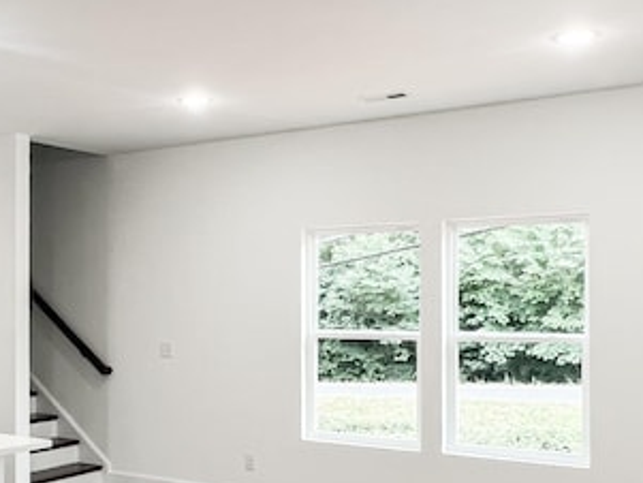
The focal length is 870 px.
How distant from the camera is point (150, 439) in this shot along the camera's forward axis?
6579 millimetres

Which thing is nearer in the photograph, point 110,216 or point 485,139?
point 485,139

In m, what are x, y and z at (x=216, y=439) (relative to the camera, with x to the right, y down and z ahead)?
(-0.77, 1.46, 6.30)

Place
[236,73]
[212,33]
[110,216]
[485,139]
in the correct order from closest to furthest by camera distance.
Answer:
[212,33] < [236,73] < [485,139] < [110,216]

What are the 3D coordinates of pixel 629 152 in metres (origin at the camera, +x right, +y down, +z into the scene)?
(1.66, -0.47, 5.09)

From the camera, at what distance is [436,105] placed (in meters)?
5.44

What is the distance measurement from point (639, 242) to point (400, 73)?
1.63 m

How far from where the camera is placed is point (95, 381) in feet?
22.5

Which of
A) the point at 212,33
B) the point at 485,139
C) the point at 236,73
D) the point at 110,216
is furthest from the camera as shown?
the point at 110,216

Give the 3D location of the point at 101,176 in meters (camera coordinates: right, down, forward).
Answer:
(-1.78, -0.53, 6.96)

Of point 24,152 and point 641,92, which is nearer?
point 641,92

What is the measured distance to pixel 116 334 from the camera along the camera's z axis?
6798 mm

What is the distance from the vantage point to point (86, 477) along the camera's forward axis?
260 inches

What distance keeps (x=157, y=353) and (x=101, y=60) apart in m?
2.96

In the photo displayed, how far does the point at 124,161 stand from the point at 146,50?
2917mm

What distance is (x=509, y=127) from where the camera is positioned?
5419 millimetres

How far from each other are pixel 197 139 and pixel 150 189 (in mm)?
598

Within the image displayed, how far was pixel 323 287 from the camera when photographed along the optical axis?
6.15 m

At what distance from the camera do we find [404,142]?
18.9ft

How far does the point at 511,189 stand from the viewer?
539 centimetres

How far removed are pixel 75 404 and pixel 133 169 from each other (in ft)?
6.51

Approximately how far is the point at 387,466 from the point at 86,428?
2646 mm

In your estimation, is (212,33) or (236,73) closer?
(212,33)
